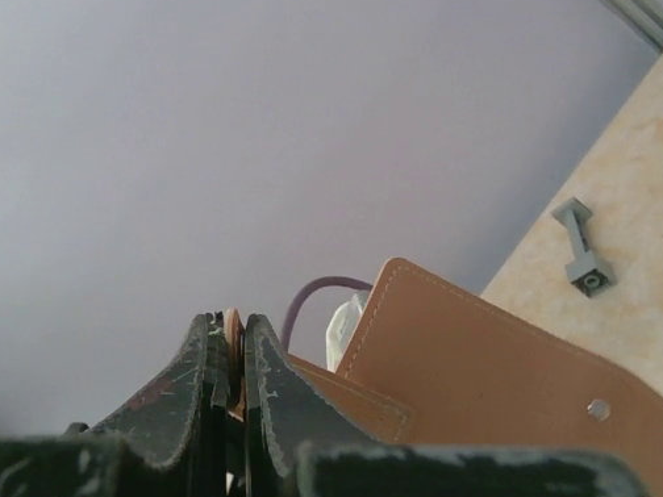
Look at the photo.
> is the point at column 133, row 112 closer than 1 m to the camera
yep
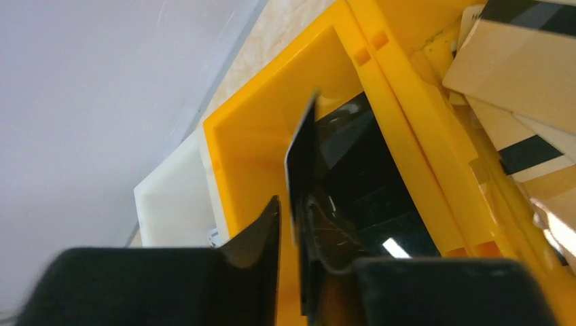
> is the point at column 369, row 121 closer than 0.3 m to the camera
yep
